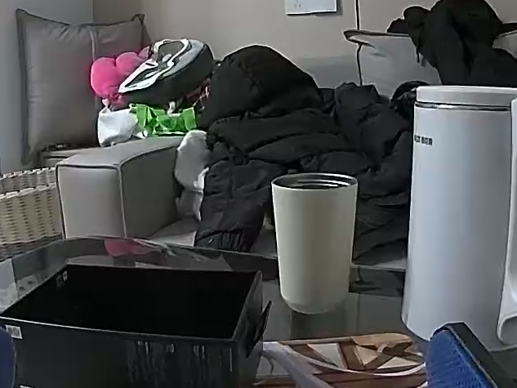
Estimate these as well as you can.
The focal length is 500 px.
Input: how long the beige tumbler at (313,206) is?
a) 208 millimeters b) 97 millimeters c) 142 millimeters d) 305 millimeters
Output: c
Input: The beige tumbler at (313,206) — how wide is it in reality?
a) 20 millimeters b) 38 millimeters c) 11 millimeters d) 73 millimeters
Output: d
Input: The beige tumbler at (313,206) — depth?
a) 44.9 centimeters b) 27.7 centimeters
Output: a
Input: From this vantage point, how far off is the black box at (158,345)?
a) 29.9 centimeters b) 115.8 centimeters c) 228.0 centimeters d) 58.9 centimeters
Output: a
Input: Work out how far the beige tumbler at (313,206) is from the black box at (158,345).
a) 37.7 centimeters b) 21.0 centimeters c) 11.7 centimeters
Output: b
